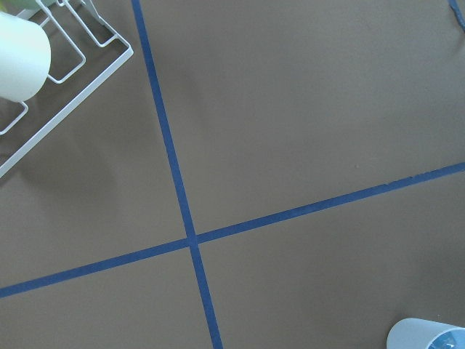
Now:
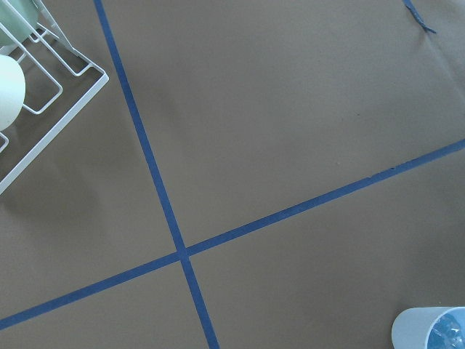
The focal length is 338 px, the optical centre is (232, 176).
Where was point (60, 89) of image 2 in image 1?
[83, 59]
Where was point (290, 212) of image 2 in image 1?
[302, 211]
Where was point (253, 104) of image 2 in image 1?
[278, 95]
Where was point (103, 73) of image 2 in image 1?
[128, 47]
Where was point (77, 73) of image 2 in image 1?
[101, 44]
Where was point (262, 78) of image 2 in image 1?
[290, 69]
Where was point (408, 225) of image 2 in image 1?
[419, 236]
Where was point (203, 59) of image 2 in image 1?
[232, 43]
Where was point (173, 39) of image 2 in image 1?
[202, 17]
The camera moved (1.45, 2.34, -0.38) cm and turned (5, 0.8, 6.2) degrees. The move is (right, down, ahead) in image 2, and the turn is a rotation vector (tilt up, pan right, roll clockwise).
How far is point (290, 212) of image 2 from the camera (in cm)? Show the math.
Match in image 1: (302, 211)
Lens distortion: small
Corrected for the turn = (302, 211) rotated by (-5, -0.8, -6.2) degrees = (303, 233)
Disparity in y = 233 - 212 = 21 px
Pixels from centre = 233 - 176 = 57 px
Depth = (focal length * move down - pixels from centre * move ahead) / disparity = (338 * 2.34 - 57 * (-0.38)) / 21 = (790.92 - (-21.66)) / 21 = 812.58 / 21 = 38.7 cm
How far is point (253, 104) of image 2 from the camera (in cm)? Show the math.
Match in image 1: (278, 95)
Lens distortion: small
Corrected for the turn = (278, 95) rotated by (-5, -0.8, -6.2) degrees = (265, 122)
Disparity in y = 122 - 104 = 18 px
Pixels from centre = 122 - 176 = -54 px
Depth = (focal length * move down - pixels from centre * move ahead) / disparity = (338 * 2.34 - (-54) * (-0.38)) / 18 = (790.92 - 20.52) / 18 = 770.4 / 18 = 42.8 cm
